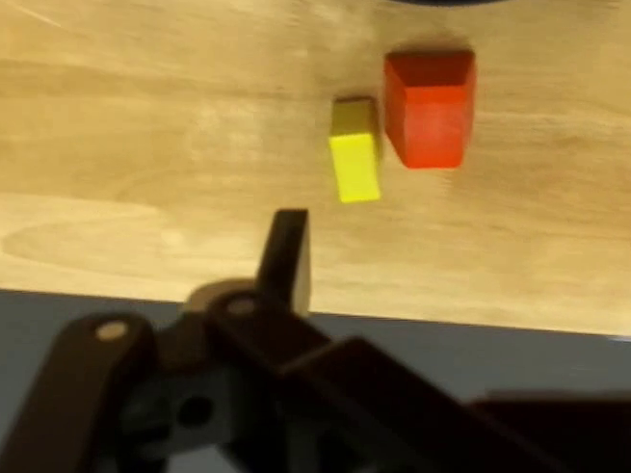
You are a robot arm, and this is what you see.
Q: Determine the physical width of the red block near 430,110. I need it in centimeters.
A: Around 3.9 centimeters across.
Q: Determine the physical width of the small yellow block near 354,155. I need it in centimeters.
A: Around 2.0 centimeters across.
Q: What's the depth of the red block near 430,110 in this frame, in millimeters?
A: Depth: 284 millimeters.
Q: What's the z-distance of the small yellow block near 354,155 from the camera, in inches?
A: About 11.9 inches from the camera.
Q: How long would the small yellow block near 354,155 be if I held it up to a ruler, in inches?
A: It comes to about 1.9 inches.
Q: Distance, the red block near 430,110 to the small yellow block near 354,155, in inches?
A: It comes to 1.6 inches.
